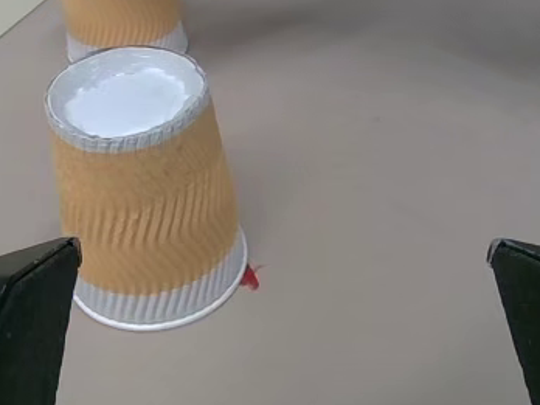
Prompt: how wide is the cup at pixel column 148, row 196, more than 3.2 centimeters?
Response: Yep

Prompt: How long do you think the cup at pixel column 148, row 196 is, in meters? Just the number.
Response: 0.101

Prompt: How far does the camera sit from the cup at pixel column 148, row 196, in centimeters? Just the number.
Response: 19.0

